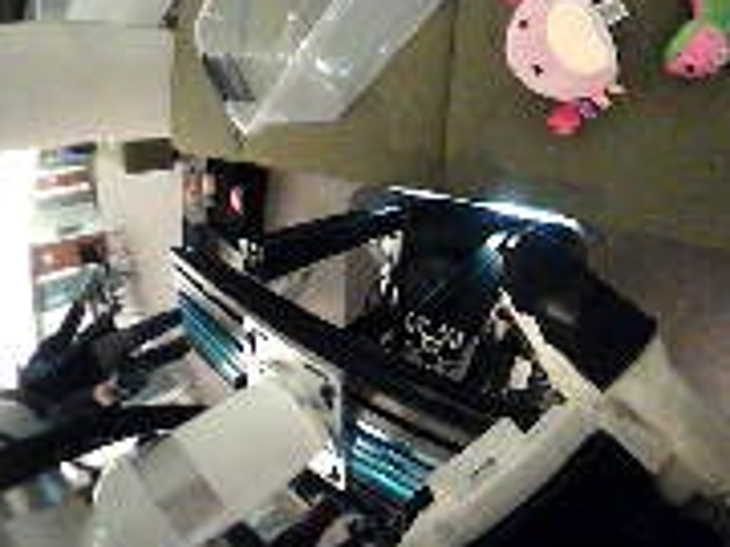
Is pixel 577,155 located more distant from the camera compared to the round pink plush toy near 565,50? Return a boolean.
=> True
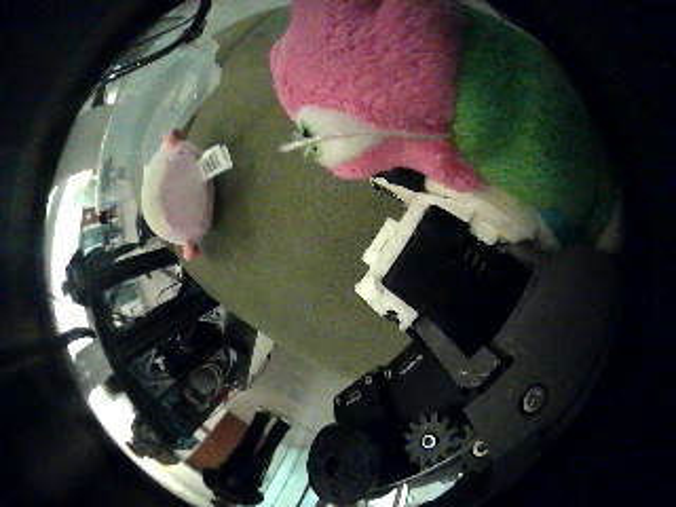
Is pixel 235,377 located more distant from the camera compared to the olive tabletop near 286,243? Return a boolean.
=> True
